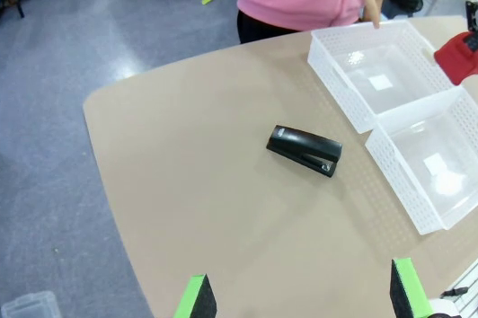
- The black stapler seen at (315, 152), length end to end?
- 4.3 inches
